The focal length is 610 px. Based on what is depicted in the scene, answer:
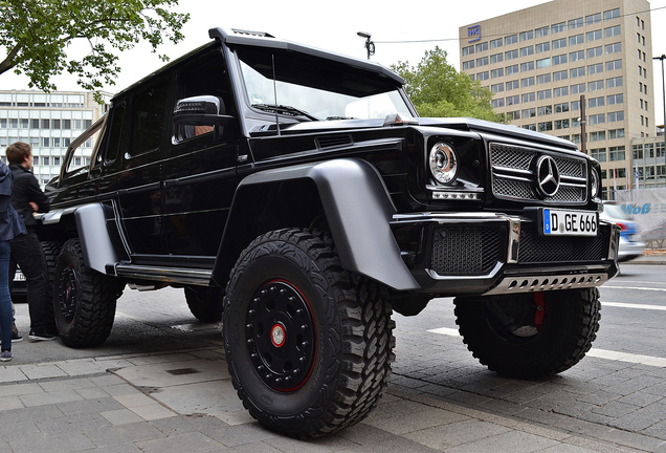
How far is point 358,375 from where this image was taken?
9.04 ft

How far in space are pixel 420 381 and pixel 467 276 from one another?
187cm

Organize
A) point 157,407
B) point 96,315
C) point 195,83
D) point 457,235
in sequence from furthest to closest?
point 96,315, point 195,83, point 157,407, point 457,235

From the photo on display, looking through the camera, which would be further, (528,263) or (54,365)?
(54,365)

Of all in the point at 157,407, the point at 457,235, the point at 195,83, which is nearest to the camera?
the point at 457,235

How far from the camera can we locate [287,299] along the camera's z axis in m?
3.07

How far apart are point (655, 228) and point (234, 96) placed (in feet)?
66.7

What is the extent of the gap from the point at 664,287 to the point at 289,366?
941 centimetres

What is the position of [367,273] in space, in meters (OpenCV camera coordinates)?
(0.15, 0.21, 2.70)

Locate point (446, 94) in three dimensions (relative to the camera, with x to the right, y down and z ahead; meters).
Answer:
(8.01, -9.27, 42.91)

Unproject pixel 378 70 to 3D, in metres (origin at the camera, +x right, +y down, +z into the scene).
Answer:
(0.34, -1.15, 4.50)

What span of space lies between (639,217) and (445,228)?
67.0 ft

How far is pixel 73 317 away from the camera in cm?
550

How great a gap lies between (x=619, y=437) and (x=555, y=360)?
37.2 inches

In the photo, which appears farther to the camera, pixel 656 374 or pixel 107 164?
pixel 107 164

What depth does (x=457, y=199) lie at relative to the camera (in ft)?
9.45

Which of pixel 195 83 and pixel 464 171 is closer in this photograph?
pixel 464 171

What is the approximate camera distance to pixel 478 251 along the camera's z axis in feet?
9.17

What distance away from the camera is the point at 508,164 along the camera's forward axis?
123 inches

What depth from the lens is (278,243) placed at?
309 centimetres

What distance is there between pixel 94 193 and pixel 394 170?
3696 mm

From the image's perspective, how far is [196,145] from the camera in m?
4.17

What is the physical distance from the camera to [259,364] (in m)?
3.21
